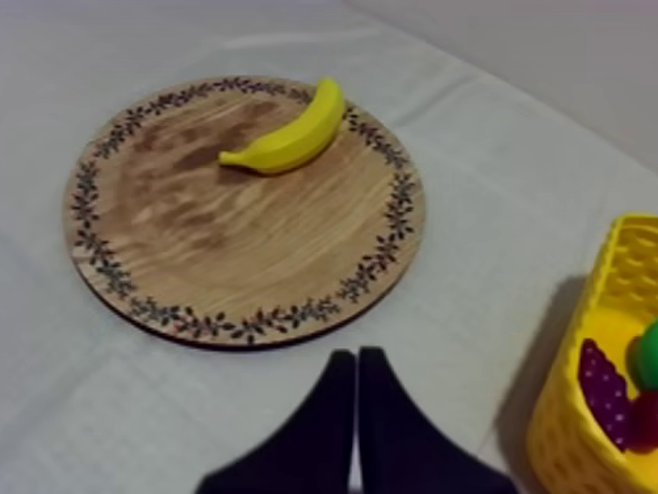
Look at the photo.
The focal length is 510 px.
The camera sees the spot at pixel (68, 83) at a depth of 496 millimeters.
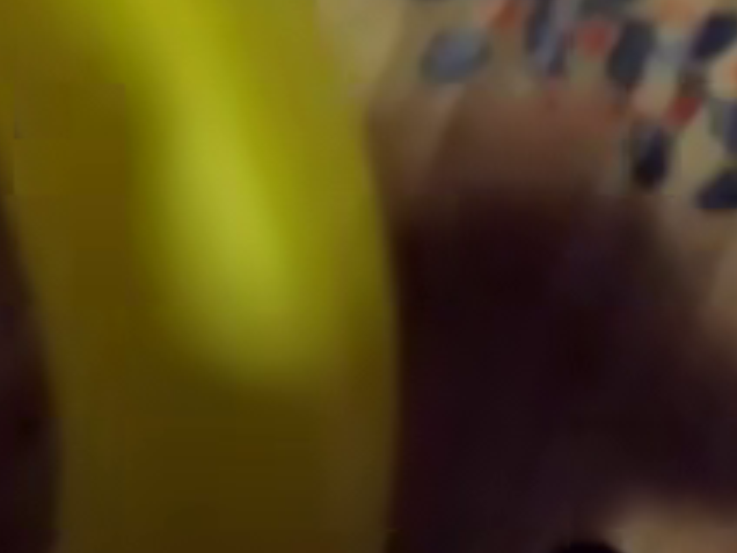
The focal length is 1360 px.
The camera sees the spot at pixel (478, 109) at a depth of 136 millimeters.
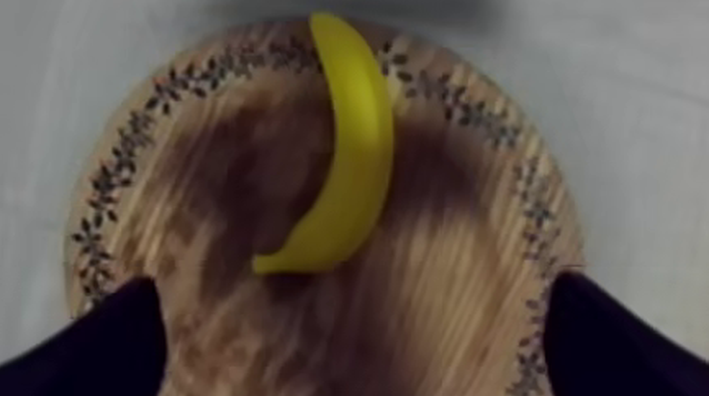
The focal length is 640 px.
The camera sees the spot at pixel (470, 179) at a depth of 347 millimeters.
